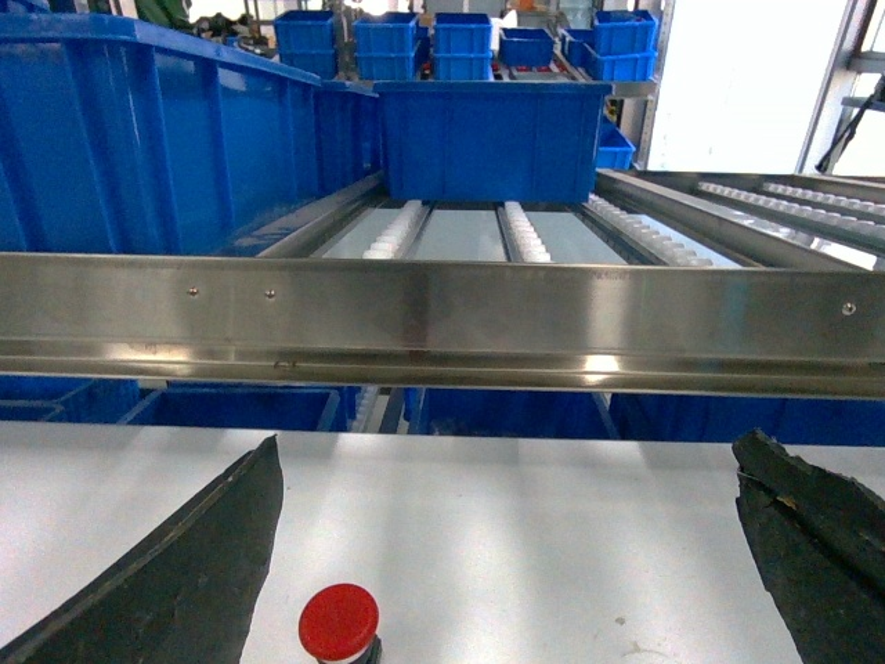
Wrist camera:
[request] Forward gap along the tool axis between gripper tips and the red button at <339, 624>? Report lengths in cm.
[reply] about 7.9 centimetres
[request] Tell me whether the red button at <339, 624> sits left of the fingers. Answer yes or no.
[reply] yes
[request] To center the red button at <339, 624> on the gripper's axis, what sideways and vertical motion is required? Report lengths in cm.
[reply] 6.0 centimetres to the left / 17.2 centimetres down
